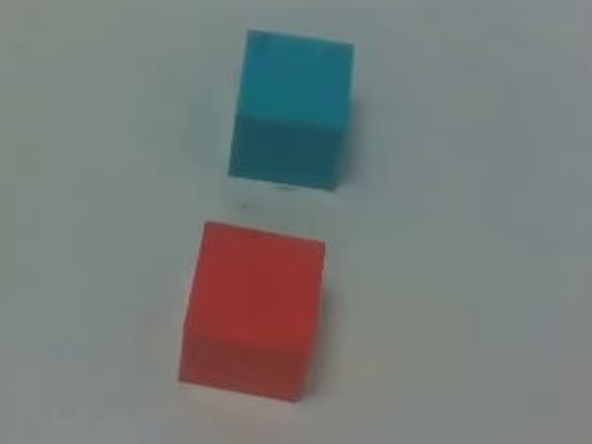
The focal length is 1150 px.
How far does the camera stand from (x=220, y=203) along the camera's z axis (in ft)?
1.420

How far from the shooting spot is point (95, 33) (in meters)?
0.474

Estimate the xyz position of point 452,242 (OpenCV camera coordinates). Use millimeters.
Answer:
(58, 7, 436)

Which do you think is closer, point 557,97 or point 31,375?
point 31,375

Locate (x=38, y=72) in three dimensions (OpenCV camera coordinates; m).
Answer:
(-0.104, -0.060, 0.458)

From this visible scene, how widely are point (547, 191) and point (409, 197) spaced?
54mm

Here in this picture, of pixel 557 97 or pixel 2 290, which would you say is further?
pixel 557 97

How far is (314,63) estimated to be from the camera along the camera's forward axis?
42.2 cm

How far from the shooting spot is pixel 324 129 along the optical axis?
40.9 cm

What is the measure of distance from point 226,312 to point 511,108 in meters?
0.175

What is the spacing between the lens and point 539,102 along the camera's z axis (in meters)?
0.480

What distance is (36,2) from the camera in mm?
480

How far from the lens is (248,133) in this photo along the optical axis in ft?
1.360

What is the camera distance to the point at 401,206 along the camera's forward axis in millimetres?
442

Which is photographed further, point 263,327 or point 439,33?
point 439,33

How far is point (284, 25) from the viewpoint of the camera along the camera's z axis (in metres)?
0.488

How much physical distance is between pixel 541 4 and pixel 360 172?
129 mm

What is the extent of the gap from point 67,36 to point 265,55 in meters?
0.099

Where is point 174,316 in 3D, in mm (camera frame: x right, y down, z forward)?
(-42, 33, 404)

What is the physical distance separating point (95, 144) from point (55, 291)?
0.067m

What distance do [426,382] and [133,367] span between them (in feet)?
0.328
